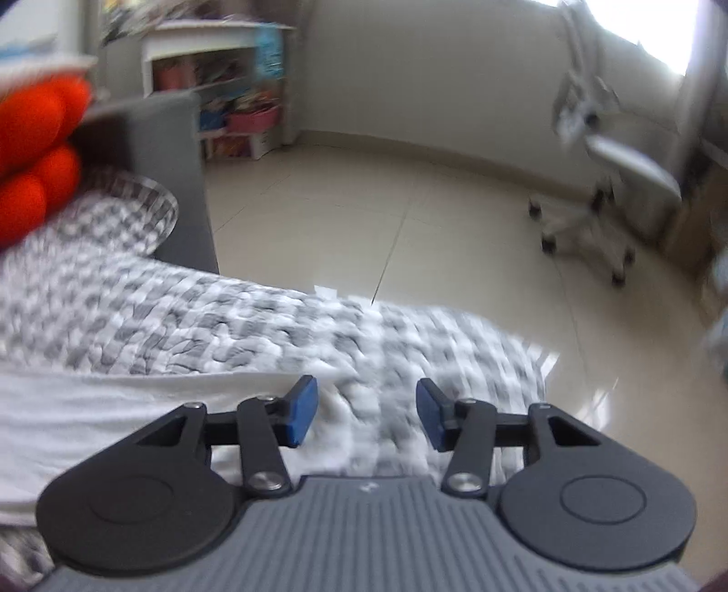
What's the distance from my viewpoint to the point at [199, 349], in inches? 7.8
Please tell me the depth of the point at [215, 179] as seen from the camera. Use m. 1.459
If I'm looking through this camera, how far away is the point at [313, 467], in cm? 14.2
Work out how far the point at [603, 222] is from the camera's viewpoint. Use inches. 40.6
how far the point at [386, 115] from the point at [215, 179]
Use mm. 977
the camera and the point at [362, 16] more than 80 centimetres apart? Yes.
